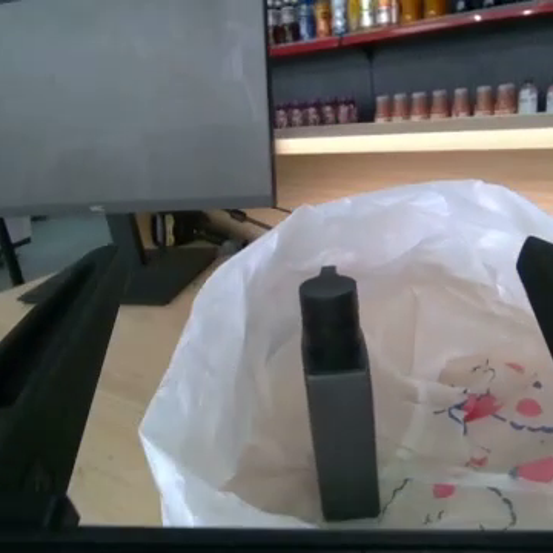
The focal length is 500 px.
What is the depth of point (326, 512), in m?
0.285
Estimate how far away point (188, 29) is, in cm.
59.7
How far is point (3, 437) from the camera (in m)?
0.069
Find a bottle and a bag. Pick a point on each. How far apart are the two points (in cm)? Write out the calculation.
Bottle: at (337, 401), depth ≈ 25.8 cm
Bag: at (507, 292), depth ≈ 34.0 cm
Gap in the image plane ≈ 13.5 cm
Depth gap = 34.0 − 25.8 = 8.2 cm
Total distance = √(gap in the image plane² + depth gap²) = √(13.5² + 8.2²) = 15.8 cm
